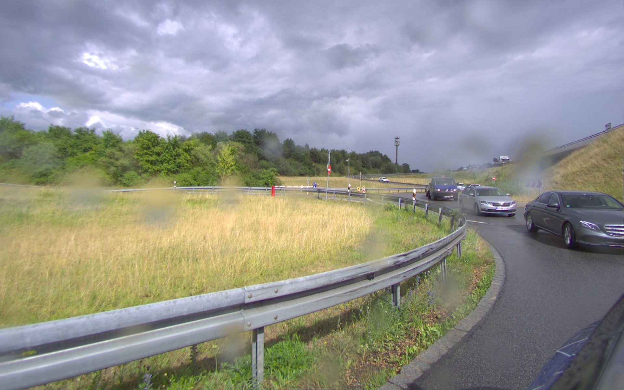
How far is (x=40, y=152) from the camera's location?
161ft

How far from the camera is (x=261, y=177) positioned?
2177 inches

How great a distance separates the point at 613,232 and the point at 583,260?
165 centimetres

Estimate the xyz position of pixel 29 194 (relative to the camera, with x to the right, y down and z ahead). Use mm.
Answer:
(-22241, 272, 25776)

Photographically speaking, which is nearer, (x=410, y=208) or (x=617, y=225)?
(x=617, y=225)

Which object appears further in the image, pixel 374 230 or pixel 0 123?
pixel 0 123

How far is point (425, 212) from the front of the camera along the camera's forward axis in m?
15.9

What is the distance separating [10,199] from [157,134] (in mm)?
30708

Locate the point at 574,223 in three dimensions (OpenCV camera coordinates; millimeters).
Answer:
(6944, 801, 8407)

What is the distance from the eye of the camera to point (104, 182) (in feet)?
158

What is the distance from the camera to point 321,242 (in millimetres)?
9154

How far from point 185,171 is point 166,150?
4167mm

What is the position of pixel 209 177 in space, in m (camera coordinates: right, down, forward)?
(-15.58, -2.12, 50.93)

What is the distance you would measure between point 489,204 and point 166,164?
45.7 metres

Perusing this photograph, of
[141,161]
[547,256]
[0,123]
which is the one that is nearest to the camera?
[547,256]

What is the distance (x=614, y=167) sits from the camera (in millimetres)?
21863

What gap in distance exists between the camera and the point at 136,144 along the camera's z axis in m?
50.2

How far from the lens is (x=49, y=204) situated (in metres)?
21.6

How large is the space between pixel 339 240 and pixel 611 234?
6550mm

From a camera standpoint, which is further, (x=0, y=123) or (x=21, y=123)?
(x=21, y=123)

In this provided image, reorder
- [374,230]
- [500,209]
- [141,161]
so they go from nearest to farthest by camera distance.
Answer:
[374,230]
[500,209]
[141,161]

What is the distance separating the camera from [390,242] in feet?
29.5

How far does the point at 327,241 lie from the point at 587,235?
6.48 metres
